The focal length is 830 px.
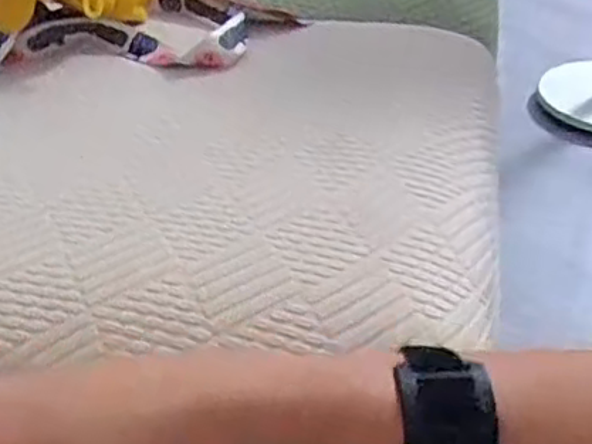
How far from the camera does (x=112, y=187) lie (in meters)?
0.64

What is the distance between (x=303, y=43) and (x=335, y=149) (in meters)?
0.27

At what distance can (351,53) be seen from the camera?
938 millimetres

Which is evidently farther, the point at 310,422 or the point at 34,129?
the point at 34,129

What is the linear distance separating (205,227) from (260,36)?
1.187ft

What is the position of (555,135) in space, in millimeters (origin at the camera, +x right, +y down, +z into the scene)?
(485, -162, 1521)

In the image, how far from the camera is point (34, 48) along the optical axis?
88.8 centimetres

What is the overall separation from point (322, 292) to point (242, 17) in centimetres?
42.3

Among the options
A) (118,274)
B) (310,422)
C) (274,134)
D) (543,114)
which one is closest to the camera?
(310,422)

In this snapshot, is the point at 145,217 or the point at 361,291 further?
the point at 145,217

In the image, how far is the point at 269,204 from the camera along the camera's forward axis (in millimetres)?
611

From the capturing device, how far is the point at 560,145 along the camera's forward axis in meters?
1.49

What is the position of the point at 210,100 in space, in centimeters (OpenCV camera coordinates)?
(-7.7, -11.1, 75.2)

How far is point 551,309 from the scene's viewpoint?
118.3cm

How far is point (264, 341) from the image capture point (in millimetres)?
512

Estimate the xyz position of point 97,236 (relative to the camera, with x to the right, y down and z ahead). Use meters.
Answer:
(-0.142, 0.010, 0.598)

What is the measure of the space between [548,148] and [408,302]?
1.03 meters

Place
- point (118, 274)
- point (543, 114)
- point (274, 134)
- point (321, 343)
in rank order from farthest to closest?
point (543, 114) > point (274, 134) > point (118, 274) > point (321, 343)

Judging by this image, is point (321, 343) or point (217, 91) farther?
point (217, 91)

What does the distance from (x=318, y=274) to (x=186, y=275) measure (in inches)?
3.46

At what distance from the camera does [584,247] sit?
4.206 ft

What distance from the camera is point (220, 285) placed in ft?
1.79

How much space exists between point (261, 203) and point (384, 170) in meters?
0.10
